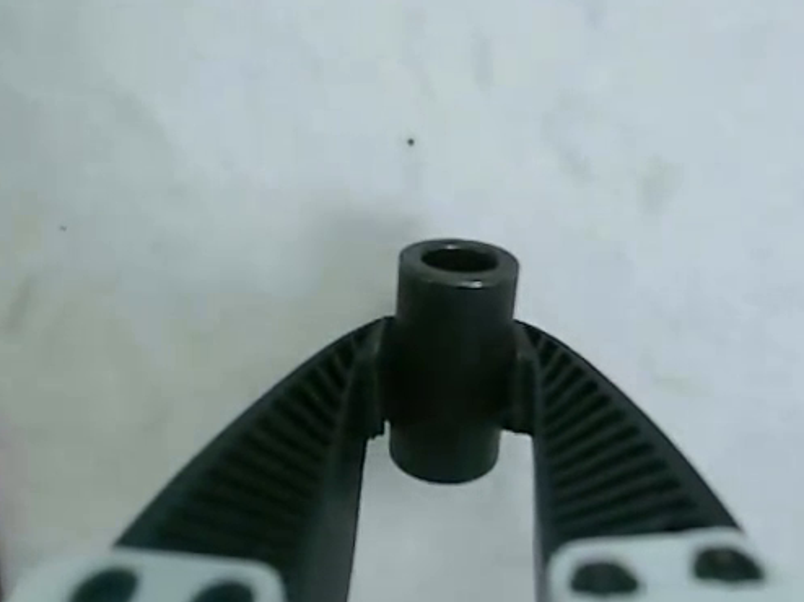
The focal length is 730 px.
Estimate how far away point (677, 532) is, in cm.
8.2
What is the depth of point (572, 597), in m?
0.072
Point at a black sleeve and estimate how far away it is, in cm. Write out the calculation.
Position in the image: (456, 340)
Edges: (442, 239), (460, 482)
Span in the image = √((460 − 442)² + (482 − 239)²) = 244 px
Actual span ≈ 4.1 cm
Depth = focal length × actual span / span in the image = 730 × 4.1 / 244 = 12.3 cm
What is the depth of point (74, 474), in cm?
14.6
